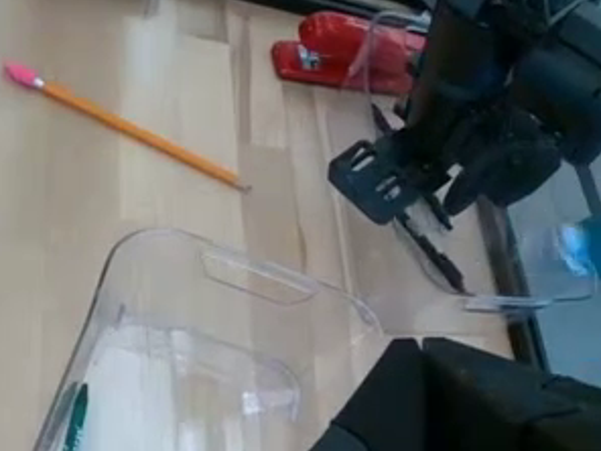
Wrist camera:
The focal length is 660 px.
**So how far away from us is the point at <204, 384> in this picture? I need it in cm.**
45.1 centimetres

**camera to the point at <208, 297> distance pls
I need it in cm.**
48.5 centimetres

**How far is the point at <392, 378> located from the point at <208, 297>? I need it in cm.**
40.6 centimetres

**what is distance of the point at <63, 173> to the camera
I need it in cm.**
48.8 centimetres

**Is it the case that the point at <392, 378> lies farther from the camera than the point at <78, 19>?**
No

**What distance separates the point at <147, 267> from the camera? I need it in cm.**
47.8 centimetres

**Distance of the point at <139, 248> from the lens? I need it in cm.**
48.2 centimetres

**Judging from the image, how far is the point at <147, 267> from the point at <78, 19>? I need it in cm.**
22.4 centimetres

